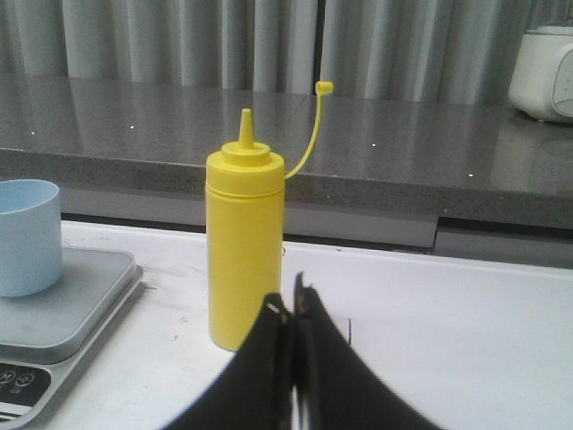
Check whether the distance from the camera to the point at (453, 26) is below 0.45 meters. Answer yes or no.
no
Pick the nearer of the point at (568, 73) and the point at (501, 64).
point at (568, 73)
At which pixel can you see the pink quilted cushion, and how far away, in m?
not visible
